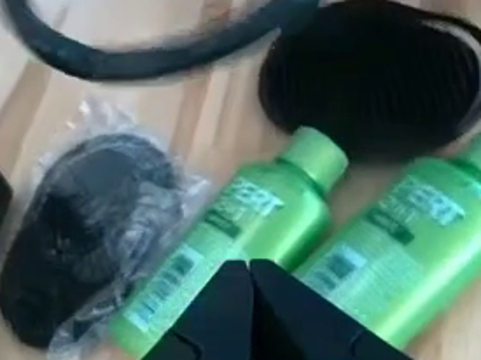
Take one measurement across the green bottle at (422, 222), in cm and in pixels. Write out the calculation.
Actual size ≈ 3.5 cm
Endpoints: (391, 190), (475, 278)
Apparent size = sqrt((475 - 391)^2 + (278 - 190)^2) = 122 px
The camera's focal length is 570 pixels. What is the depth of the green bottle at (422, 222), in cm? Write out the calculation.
Depth = focal length * actual size / apparent size = 570 * 3.5 / 122 = 16.4 cm
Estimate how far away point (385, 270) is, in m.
0.160
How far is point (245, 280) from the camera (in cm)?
9.4
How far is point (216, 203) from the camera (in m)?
0.195
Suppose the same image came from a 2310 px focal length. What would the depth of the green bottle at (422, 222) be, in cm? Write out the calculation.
Depth = focal length * actual size / apparent size = 2310 * 3.5 / 122 = 66.3 cm
